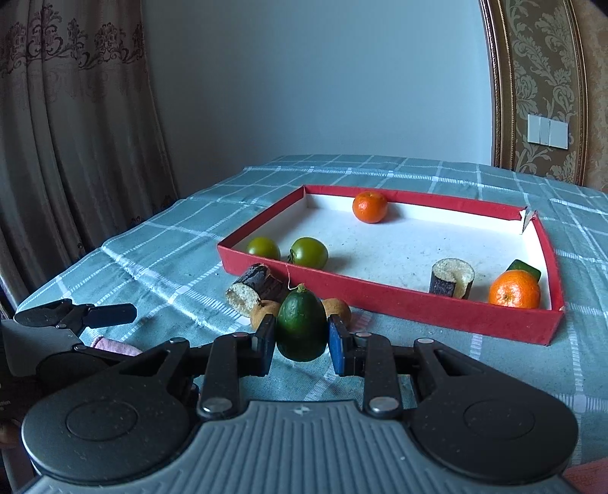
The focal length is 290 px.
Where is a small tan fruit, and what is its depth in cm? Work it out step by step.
Location: (266, 306)
Opposite edges: (250, 320), (277, 302)
Apparent span = √((277 - 250)² + (320 - 302)²) = 32 px
Actual span ≈ 2.5 cm
Depth = focal length × actual span / apparent span = 290 × 2.5 / 32 = 22.7 cm
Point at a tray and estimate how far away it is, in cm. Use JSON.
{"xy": [376, 268], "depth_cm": 26.7}
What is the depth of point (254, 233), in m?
0.329
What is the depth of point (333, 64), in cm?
76.0
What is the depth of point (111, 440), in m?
0.038
